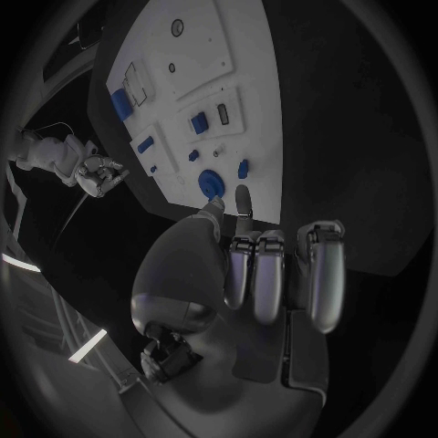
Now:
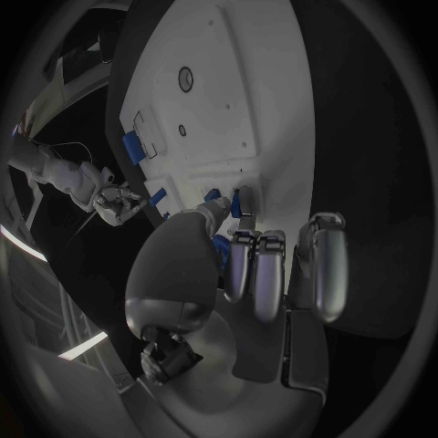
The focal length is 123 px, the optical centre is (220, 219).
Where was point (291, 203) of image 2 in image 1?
[266, 108]
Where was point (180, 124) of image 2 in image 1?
[170, 63]
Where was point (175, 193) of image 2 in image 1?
[162, 138]
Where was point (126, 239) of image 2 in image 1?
[112, 220]
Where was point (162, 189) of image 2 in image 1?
[149, 137]
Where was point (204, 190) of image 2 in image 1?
[191, 117]
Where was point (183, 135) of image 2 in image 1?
[173, 71]
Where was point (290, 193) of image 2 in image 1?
[264, 98]
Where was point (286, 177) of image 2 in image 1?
[258, 85]
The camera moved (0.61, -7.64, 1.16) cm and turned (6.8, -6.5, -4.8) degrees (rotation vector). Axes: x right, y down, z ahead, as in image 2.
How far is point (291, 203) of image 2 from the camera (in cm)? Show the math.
In image 1: (266, 108)
Lens distortion: too large to triangulate
Depth by eye: about 11.4 cm
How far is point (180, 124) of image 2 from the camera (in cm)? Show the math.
In image 1: (170, 63)
Lens distortion: too large to triangulate
Depth by eye: about 12.8 cm
